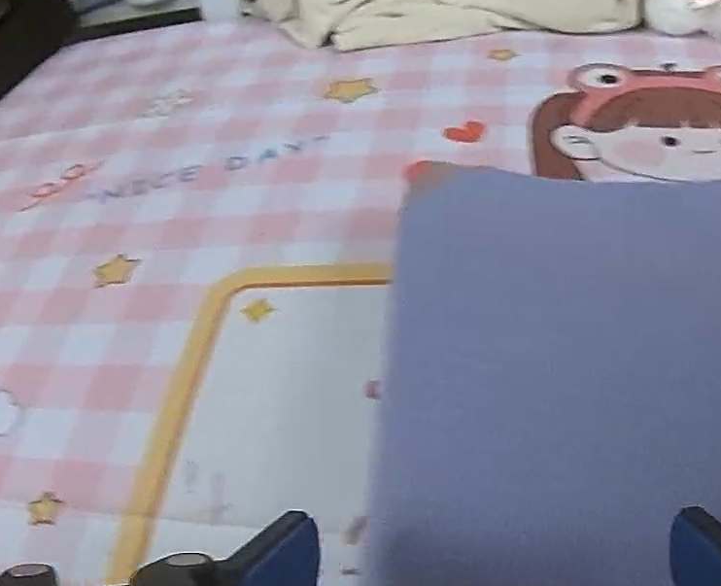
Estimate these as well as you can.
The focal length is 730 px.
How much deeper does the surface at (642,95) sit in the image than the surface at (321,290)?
9.1 centimetres
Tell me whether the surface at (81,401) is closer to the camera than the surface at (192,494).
nope
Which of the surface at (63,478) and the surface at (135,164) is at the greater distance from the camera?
the surface at (135,164)
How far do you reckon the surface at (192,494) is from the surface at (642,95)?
35.3 centimetres
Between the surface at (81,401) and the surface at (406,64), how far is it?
31.9 centimetres
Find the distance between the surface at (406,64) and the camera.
49.5 centimetres
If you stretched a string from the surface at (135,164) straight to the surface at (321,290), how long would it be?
19.6 centimetres
